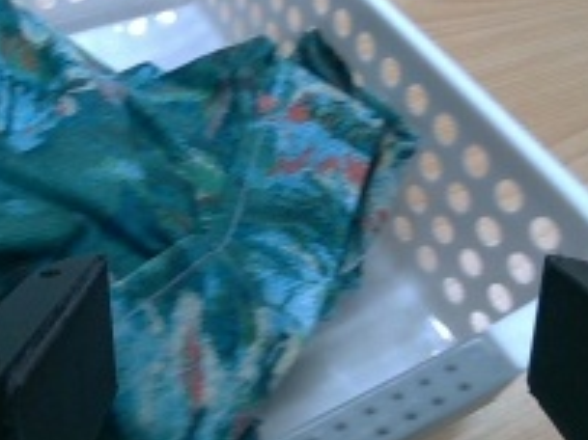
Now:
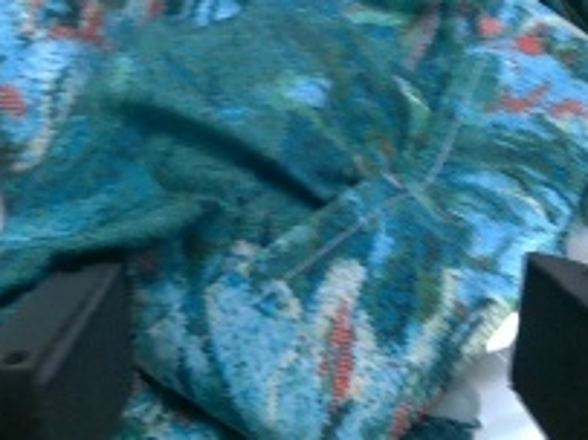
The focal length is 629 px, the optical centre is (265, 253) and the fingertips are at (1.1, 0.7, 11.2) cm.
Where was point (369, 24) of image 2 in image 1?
[176, 102]
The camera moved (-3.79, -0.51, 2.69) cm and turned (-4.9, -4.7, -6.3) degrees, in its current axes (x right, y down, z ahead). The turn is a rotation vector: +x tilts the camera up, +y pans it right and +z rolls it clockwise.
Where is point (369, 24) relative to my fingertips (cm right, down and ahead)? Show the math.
Same point in image 1: (176, 102)
Lens distortion: small
With the camera's turn undone = (176, 102) rotated by (4.9, 4.7, 6.3) degrees = (247, 39)
Disparity in x = 247 - 369 = -122 px
Pixels from centre = 247 - 265 = -18 px
Depth = (focal length * move right - pixels from centre * move ahead) / disparity = (629 * (-3.79) - (-18) * 2.69) / (-122) = (-2383.91 - (-48.42)) / (-122) = -2335.49 / (-122) = 19.1 cm
Right of the camera = (x - centre x) * depth / focal length = (369 - 265) * 19.1 / 629 = 3.2 cm
Down from the camera = (y - centre y) * depth / focal length = (24 - 253) * 19.1 / 629 = -7.0 cm
Offset = (right, down, depth) - fingertips = (3.2, -7.0, 19.1) - (1.1, 0.7, 11.2) = (2.1, -7.7, 7.9) cm
Between the fingers? no
